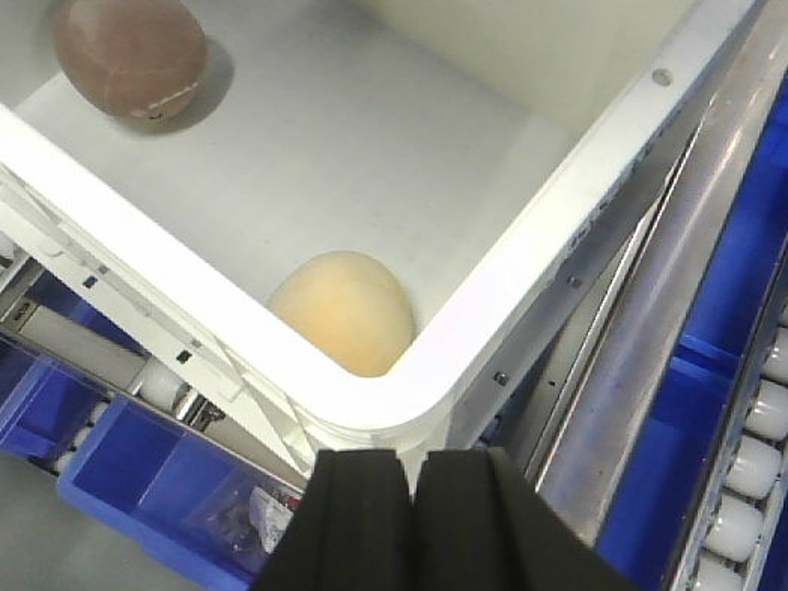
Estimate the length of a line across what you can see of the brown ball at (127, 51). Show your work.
Real size: about 8.1 cm
Edges: (83, 96), (180, 0)
Size in pixels = sqrt((180 - 83)^2 + (96 - 0)^2) = 136 px
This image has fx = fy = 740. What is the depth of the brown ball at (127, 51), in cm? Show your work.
Distance from the camera = focal length * real size / size in pixels = 740 * 8.1 / 136 = 44.1 cm
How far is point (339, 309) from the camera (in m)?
0.352
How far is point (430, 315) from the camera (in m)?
0.401
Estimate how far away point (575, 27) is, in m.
0.395
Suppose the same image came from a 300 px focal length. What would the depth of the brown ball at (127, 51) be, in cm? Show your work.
Distance from the camera = focal length * real size / size in pixels = 300 * 8.1 / 136 = 17.9 cm
